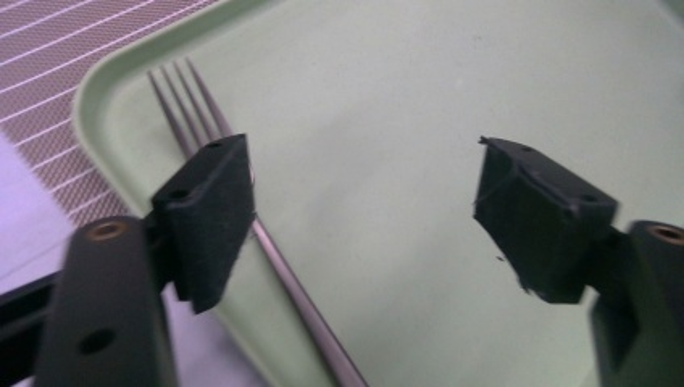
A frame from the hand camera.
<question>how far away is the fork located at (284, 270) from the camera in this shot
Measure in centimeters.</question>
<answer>Close to 15.3 cm.</answer>
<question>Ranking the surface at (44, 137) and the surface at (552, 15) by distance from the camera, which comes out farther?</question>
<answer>The surface at (552, 15) lies farther out.</answer>
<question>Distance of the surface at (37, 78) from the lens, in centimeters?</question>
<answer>Somewhere near 15.5 cm.</answer>
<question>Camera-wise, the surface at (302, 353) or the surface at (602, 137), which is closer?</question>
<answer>The surface at (302, 353) is closer.</answer>
